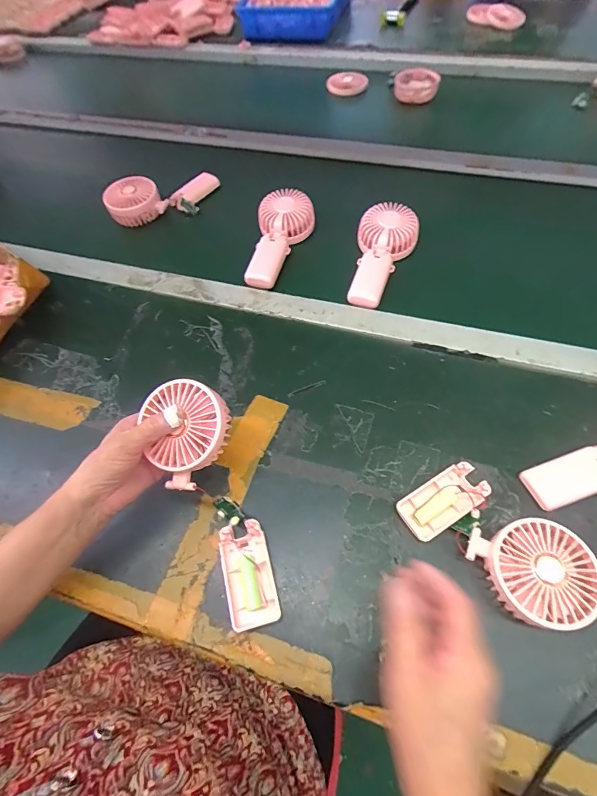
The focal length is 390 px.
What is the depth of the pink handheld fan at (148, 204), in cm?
67.4
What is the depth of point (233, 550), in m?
0.352
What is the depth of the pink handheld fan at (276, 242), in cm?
59.7
